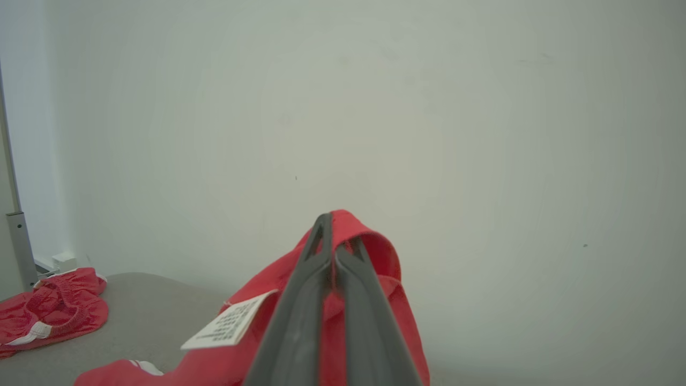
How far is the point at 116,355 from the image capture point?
0.36 metres

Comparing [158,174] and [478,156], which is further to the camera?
[158,174]

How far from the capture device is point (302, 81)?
22.69 inches

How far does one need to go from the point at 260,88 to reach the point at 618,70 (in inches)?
26.72

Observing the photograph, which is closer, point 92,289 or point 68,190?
point 92,289

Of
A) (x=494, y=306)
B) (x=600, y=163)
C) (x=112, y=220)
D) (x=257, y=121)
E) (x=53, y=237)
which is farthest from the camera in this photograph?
(x=53, y=237)

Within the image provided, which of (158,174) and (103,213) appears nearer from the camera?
(158,174)

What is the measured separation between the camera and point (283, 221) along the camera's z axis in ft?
2.15

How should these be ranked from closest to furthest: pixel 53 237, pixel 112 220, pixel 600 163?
pixel 600 163
pixel 112 220
pixel 53 237

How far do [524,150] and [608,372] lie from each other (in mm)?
460

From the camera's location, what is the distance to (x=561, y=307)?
1.594 feet

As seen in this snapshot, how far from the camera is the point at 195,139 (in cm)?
70.2

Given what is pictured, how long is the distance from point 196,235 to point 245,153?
0.981ft

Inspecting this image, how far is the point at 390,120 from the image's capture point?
53.2 cm

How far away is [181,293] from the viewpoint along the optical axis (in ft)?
1.80

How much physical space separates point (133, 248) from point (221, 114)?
577mm

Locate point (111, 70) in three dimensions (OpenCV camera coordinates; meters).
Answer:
(-0.707, -0.435, 0.760)

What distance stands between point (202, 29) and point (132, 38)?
0.886 ft

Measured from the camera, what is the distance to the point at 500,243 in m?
0.50

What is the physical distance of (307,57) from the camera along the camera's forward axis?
0.56m

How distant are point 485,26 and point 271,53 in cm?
43.6

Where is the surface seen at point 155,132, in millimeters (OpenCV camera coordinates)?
(-549, -236, 744)

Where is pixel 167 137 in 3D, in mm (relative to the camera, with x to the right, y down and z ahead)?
(-503, -217, 732)
